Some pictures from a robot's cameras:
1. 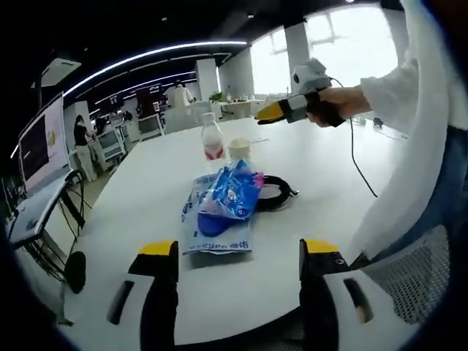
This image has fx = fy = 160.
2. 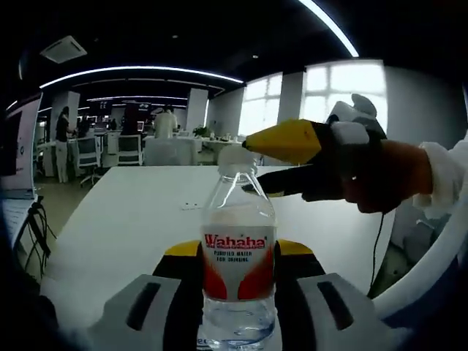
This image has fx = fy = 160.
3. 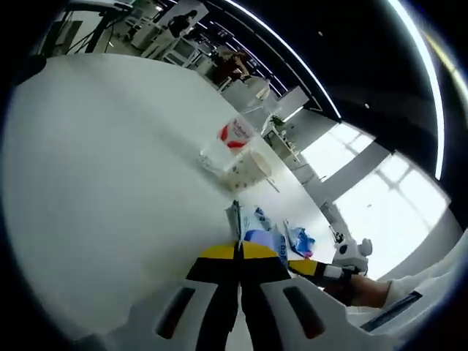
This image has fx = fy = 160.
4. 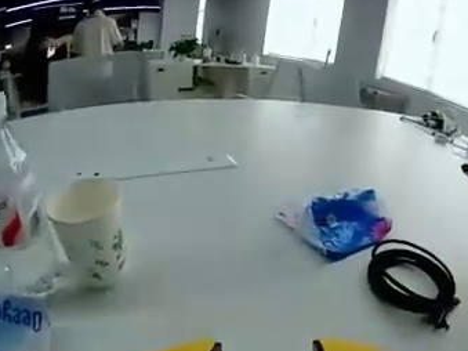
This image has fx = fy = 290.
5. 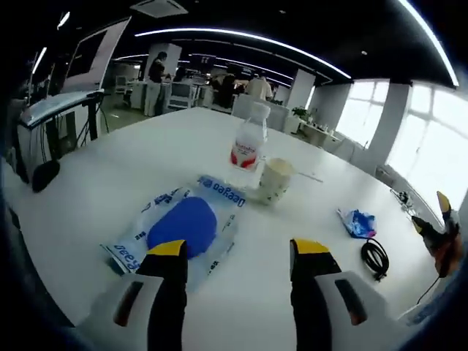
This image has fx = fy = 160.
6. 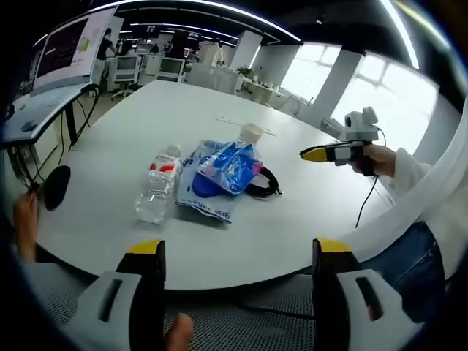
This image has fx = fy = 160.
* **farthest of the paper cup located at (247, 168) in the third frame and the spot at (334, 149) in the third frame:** the spot at (334, 149) in the third frame
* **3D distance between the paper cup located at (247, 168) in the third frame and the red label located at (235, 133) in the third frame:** 3 inches
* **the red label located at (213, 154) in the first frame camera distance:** 15 inches
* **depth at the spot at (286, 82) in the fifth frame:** 202 inches
